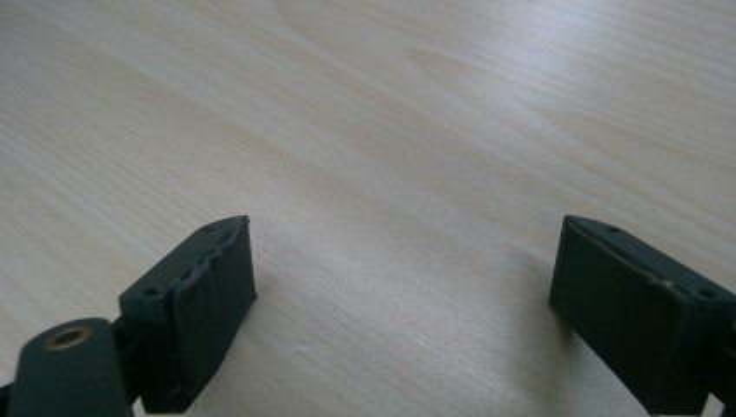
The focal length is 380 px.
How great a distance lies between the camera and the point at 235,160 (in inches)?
4.98

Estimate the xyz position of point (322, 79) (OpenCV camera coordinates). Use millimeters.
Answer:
(-17, -49, 144)

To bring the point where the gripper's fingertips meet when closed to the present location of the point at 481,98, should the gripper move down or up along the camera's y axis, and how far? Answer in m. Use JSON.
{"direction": "up", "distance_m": 0.047}

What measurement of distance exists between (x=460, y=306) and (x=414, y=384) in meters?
0.024

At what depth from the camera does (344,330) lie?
0.101m

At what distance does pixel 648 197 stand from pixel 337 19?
5.28 inches

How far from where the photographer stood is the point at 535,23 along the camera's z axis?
15.9 cm

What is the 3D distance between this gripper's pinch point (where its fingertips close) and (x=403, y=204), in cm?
1.0

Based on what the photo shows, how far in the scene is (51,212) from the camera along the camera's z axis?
118mm

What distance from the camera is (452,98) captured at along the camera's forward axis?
0.458 ft

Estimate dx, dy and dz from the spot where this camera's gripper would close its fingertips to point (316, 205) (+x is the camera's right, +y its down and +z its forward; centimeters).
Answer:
(-2.5, -0.7, 0.6)

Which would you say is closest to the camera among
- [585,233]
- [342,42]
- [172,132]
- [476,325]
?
[585,233]

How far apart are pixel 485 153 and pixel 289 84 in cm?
7.7

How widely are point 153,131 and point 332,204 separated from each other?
0.232 ft

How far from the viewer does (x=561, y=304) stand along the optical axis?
9.7 cm

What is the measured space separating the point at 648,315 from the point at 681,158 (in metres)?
0.094

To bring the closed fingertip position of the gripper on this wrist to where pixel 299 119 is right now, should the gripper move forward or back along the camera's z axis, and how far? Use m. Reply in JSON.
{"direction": "forward", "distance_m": 0.023}

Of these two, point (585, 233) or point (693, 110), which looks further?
point (693, 110)

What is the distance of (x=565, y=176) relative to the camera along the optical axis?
124 mm

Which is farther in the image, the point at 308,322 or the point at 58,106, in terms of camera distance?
the point at 58,106

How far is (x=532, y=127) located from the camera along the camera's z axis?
133mm

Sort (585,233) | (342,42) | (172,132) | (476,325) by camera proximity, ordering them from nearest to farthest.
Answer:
(585,233), (476,325), (172,132), (342,42)

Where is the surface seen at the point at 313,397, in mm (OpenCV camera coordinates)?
(-13, 47, 94)

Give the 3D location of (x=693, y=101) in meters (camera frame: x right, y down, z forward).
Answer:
(0.121, -0.040, 0.139)

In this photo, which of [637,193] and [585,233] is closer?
[585,233]

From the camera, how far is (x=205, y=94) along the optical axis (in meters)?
0.141
